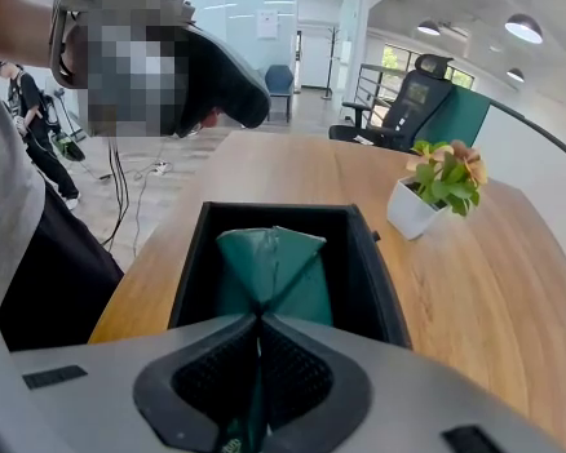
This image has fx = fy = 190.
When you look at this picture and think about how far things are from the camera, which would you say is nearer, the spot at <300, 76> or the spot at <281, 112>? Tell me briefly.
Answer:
The spot at <281, 112>.
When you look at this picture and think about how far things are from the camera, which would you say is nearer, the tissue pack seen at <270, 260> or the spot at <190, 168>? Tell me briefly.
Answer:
The tissue pack seen at <270, 260>.
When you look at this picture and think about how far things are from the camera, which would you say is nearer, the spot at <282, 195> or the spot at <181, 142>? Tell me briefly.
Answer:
The spot at <282, 195>.
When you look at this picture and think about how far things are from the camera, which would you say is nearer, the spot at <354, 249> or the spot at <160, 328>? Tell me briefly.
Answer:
The spot at <354, 249>.
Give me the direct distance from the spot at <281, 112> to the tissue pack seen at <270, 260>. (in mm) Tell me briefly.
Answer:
Straight line: 3594 mm.
